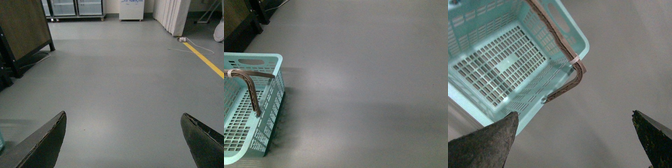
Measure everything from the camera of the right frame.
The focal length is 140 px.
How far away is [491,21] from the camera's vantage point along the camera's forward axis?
1.302 feet

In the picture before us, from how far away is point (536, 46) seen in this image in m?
0.529

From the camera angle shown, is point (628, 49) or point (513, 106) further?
point (628, 49)

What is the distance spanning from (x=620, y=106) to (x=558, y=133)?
0.354 m

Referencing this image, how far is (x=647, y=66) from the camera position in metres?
0.864

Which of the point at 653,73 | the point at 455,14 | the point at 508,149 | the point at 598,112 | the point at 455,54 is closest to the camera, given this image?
the point at 508,149

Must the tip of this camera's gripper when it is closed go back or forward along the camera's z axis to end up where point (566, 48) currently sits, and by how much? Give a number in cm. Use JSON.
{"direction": "forward", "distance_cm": 14.4}

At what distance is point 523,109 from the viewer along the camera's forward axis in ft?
1.102

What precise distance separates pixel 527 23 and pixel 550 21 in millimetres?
289

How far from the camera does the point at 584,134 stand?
1.839ft

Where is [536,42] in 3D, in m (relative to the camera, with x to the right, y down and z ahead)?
(-0.087, -0.162, 0.523)

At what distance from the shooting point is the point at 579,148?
539mm

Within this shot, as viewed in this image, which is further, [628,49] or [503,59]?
[628,49]

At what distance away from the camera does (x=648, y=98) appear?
31.54 inches

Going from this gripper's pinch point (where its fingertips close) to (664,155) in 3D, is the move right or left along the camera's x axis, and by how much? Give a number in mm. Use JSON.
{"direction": "right", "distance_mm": 45}

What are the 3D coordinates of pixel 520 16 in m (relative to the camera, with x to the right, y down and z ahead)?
(-0.136, -0.239, 0.479)

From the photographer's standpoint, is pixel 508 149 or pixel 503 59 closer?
pixel 508 149

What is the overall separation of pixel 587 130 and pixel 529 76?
316mm

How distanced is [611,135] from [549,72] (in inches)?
16.33

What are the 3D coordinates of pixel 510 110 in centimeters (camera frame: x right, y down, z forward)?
(-13.9, 6.9, 38.8)

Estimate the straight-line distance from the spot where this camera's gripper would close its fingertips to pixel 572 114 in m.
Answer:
0.454

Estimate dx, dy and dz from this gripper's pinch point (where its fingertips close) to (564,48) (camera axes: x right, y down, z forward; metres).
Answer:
(-0.002, -0.085, 0.146)

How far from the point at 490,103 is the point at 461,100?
0.655ft

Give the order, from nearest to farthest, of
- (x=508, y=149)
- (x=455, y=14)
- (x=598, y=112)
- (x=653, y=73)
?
(x=508, y=149), (x=455, y=14), (x=598, y=112), (x=653, y=73)

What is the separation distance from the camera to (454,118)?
379mm

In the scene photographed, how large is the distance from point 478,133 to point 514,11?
47.5cm

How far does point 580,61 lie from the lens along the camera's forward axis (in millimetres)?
260
